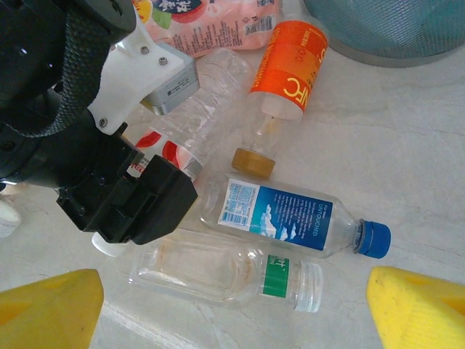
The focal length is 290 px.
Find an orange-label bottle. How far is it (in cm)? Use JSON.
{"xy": [294, 54], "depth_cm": 26.3}
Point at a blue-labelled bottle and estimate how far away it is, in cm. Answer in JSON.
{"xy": [243, 206], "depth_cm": 24.4}
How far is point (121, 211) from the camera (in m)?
0.182
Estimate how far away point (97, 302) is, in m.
0.092
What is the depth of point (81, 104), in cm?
11.8
